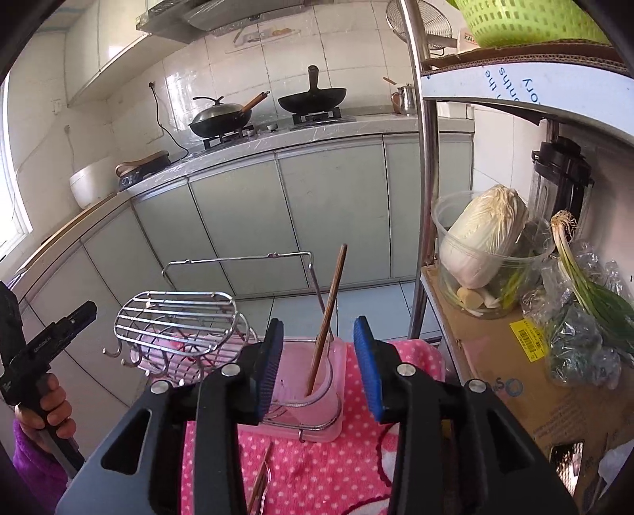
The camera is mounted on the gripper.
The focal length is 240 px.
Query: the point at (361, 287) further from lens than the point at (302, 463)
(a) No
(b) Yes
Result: b
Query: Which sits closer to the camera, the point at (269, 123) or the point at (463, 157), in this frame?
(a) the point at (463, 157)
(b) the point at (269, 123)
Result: a
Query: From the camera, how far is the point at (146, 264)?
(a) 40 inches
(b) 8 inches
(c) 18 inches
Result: a
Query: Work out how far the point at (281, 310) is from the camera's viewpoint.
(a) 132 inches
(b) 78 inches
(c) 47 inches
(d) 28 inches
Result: c
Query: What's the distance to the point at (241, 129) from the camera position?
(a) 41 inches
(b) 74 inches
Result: a
